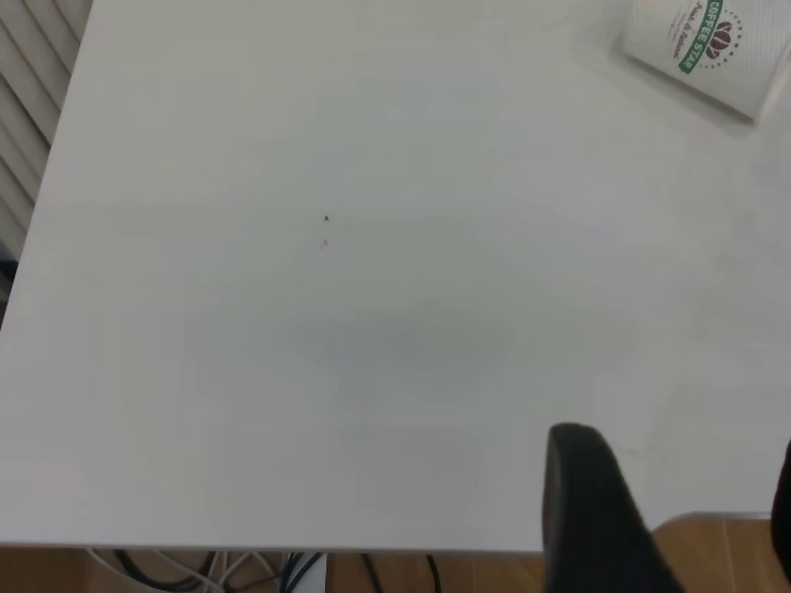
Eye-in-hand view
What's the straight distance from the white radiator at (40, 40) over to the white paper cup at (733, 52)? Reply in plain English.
The vector from the white radiator at (40, 40) to the white paper cup at (733, 52) has a length of 25.2 inches.
